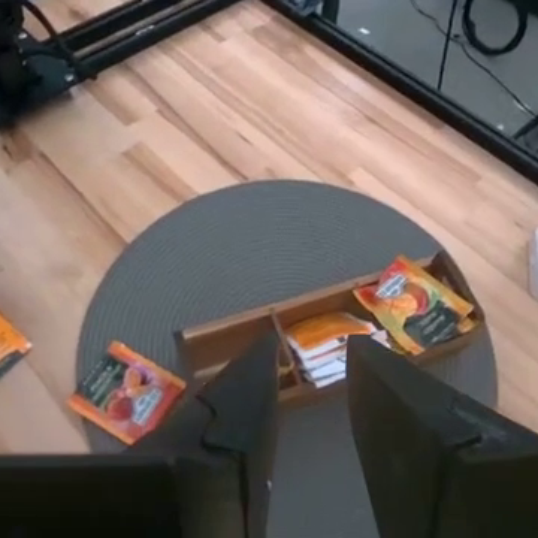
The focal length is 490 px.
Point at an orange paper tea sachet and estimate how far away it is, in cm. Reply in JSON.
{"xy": [127, 395], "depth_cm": 40.5}
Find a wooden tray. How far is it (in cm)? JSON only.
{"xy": [212, 342], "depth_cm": 39.6}
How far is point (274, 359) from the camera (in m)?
0.09
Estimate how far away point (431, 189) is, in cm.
53.9
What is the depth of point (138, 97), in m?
0.59
